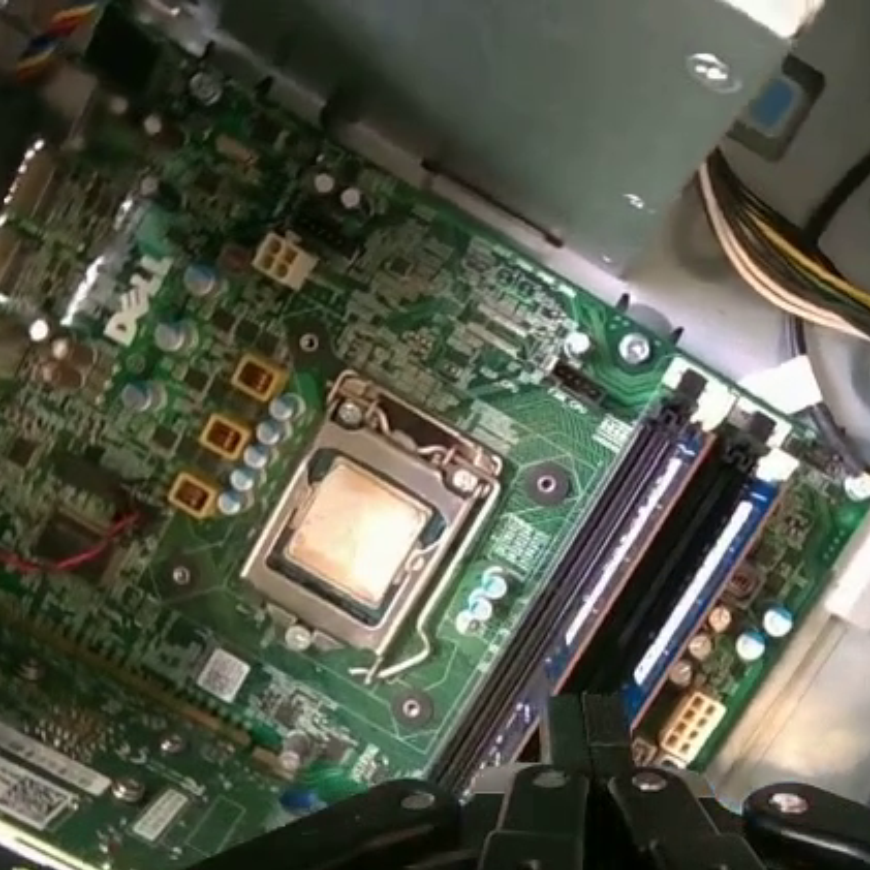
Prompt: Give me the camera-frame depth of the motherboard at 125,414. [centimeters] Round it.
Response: 22 cm

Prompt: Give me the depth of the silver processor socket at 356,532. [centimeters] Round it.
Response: 22 cm

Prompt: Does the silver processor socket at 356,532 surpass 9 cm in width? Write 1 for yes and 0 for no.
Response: 0

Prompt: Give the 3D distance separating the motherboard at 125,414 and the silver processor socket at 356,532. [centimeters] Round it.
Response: 7 cm

